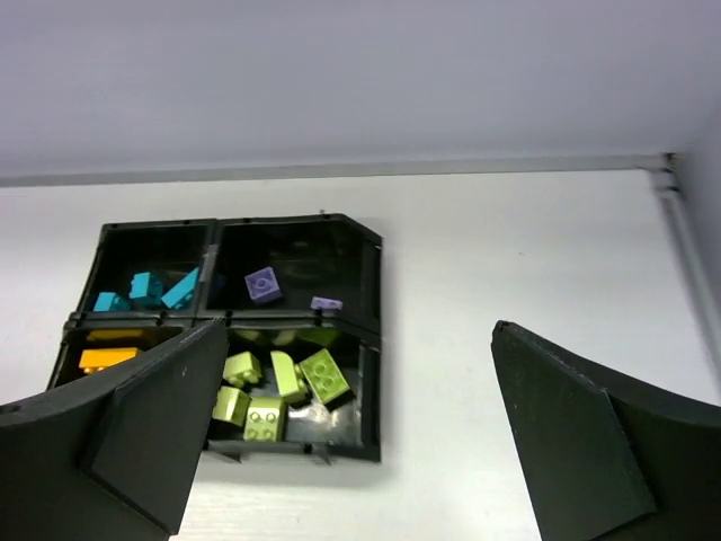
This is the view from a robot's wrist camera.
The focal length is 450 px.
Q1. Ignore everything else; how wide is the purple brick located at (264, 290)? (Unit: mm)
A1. The purple brick located at (264, 290): about 34 mm.

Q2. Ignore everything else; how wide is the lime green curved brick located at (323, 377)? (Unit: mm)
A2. The lime green curved brick located at (323, 377): about 32 mm.

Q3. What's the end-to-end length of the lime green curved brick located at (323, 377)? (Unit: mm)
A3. Around 47 mm, longest side.

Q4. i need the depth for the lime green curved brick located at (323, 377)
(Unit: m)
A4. I'd estimate 0.444 m.

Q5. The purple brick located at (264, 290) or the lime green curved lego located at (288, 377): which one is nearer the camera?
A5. It's the lime green curved lego.

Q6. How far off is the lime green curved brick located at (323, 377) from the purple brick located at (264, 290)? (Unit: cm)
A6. About 12.5 cm apart.

